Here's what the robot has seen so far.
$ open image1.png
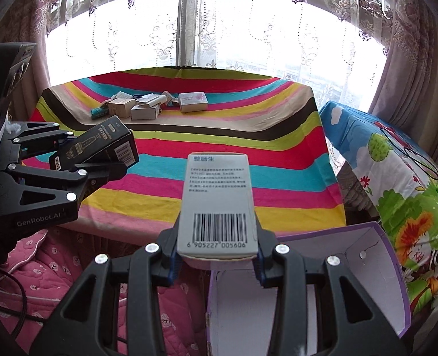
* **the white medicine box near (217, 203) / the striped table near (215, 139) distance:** 329 mm
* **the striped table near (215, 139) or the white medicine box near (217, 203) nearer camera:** the white medicine box
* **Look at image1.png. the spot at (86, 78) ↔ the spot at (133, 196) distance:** 661 mm
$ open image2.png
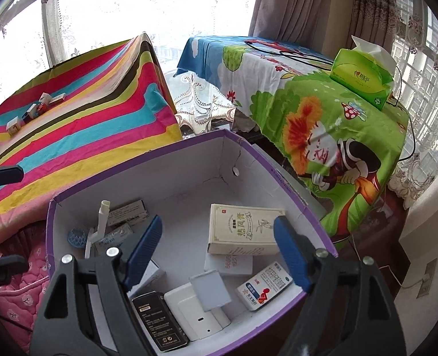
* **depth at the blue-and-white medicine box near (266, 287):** 188 mm
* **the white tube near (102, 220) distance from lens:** 187 mm
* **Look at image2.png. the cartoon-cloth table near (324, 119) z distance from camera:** 205 mm
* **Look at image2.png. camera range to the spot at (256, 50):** 328 mm
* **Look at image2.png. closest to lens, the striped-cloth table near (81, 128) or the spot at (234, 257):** the spot at (234, 257)
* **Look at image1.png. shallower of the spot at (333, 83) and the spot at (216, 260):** the spot at (216, 260)
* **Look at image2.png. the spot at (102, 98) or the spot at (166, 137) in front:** the spot at (166, 137)
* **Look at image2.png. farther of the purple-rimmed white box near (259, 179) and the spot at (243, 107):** the spot at (243, 107)
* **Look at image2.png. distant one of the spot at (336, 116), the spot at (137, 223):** the spot at (137, 223)
